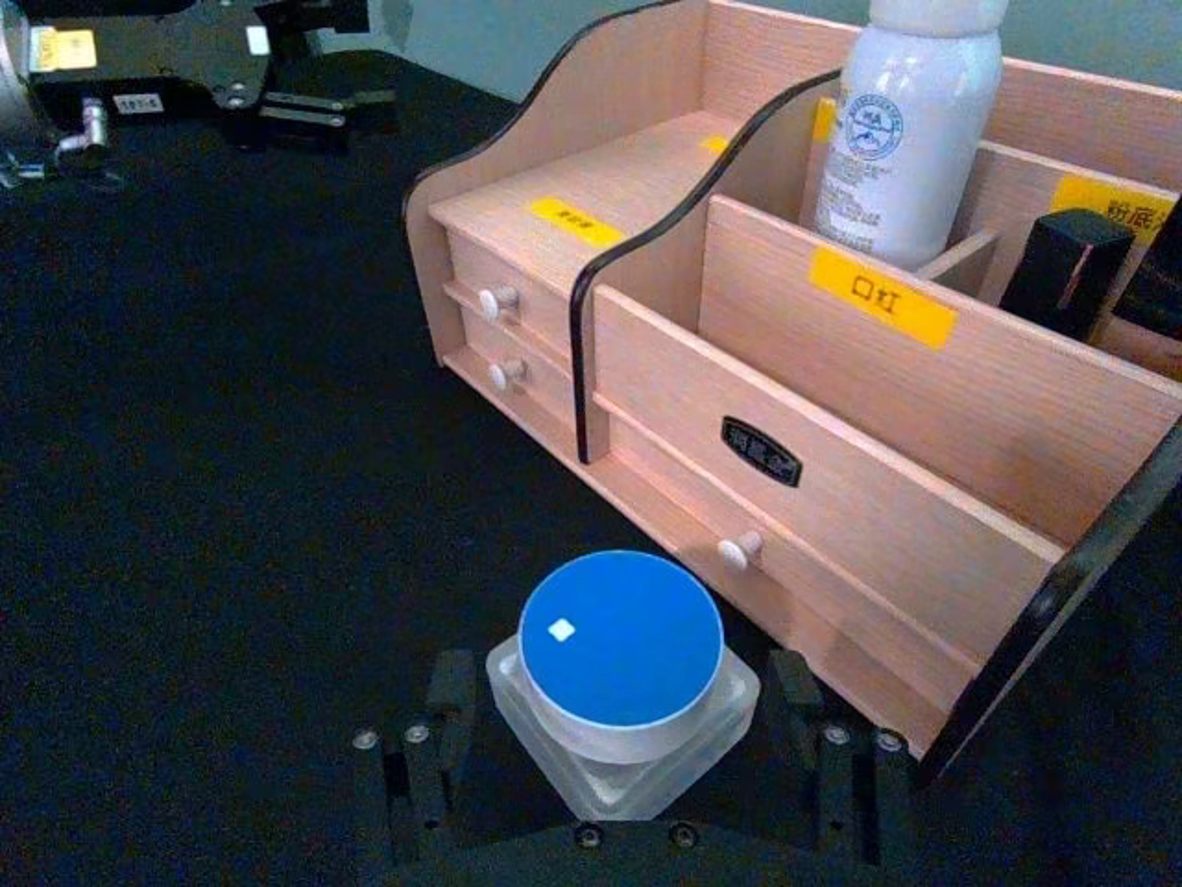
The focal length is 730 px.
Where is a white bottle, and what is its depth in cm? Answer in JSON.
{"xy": [920, 74], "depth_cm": 20.0}
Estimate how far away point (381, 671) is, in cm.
24.6
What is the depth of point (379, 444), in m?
0.33
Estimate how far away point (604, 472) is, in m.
0.30
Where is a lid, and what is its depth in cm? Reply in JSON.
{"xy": [621, 629], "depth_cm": 19.1}
